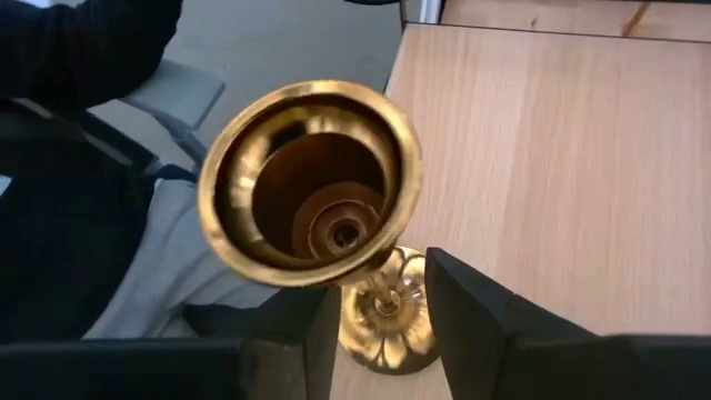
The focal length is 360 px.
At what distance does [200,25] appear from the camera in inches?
52.67

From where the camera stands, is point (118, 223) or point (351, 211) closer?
point (351, 211)

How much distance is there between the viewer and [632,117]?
0.206 m

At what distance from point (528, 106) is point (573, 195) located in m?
0.062

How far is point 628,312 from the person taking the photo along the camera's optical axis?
17.1 centimetres

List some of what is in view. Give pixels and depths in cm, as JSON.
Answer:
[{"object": "shiny brass flared candle holder", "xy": [317, 195], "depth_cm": 10.8}]

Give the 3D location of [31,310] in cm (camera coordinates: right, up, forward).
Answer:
(-40.4, -13.7, 45.0)

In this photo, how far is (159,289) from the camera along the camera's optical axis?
0.546 meters

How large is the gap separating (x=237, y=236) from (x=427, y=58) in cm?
21.2

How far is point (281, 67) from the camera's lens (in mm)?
1199

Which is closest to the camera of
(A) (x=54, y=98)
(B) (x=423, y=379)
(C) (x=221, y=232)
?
(C) (x=221, y=232)

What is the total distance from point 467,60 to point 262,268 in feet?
0.730

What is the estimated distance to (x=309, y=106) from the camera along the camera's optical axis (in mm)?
89

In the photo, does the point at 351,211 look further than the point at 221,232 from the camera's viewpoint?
Yes

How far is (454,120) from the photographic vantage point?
227 mm

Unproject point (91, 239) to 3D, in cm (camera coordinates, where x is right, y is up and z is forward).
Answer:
(-36.1, -5.2, 49.5)

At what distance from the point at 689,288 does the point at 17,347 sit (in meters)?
0.237

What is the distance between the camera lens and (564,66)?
8.91 inches
